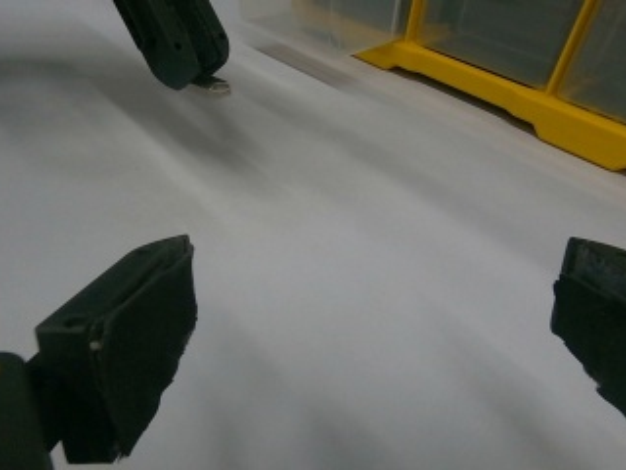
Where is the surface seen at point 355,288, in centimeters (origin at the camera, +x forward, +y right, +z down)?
(17.4, 1.7, 2.2)

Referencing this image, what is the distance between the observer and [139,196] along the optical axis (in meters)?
0.21

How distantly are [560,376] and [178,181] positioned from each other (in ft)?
0.63

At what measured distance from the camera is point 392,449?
12.7 centimetres

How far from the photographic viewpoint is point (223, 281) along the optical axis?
174 millimetres

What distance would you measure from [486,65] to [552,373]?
23.6cm

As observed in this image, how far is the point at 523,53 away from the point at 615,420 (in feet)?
0.78

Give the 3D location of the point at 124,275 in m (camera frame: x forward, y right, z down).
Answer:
(0.074, -0.032, 0.007)

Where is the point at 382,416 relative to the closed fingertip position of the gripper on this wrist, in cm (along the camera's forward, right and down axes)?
(2.2, 0.9, 5.1)

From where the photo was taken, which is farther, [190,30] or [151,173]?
[151,173]

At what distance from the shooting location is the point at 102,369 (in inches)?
2.43

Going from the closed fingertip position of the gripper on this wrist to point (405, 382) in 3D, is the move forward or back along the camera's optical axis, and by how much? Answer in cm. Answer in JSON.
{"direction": "forward", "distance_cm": 3.2}

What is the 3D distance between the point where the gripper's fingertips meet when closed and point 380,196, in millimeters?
117

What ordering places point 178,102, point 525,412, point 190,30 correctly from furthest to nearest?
point 178,102
point 190,30
point 525,412

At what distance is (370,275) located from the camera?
0.18 meters

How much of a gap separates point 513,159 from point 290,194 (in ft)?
0.48

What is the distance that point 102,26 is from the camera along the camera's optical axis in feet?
1.30

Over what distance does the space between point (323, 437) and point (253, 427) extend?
22mm

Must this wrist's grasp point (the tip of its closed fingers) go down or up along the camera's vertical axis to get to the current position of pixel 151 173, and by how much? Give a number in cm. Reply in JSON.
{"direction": "up", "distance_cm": 3.9}

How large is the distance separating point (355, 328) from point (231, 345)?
4.5 centimetres

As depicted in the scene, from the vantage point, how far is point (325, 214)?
21.0 cm

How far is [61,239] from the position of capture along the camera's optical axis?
18.7 centimetres

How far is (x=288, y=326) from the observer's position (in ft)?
0.52

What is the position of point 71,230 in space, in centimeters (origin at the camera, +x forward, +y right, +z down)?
(19.2, -10.7, -0.2)

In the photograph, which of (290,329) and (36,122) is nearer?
(290,329)

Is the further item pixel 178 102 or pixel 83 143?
pixel 178 102

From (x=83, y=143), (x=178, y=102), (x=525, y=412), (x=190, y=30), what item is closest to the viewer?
(x=525, y=412)
